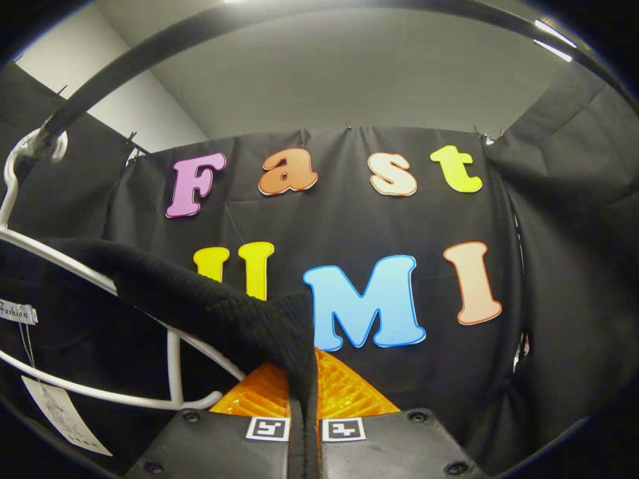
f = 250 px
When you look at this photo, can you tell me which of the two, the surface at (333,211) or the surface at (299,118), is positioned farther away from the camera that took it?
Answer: the surface at (299,118)
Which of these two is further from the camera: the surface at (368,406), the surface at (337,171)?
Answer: the surface at (337,171)
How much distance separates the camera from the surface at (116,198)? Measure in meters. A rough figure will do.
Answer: 0.85m
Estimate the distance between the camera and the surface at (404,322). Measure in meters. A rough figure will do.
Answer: 0.64m
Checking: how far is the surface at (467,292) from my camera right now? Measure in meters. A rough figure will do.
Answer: 0.64m
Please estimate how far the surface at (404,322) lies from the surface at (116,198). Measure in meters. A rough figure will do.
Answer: 1.30m
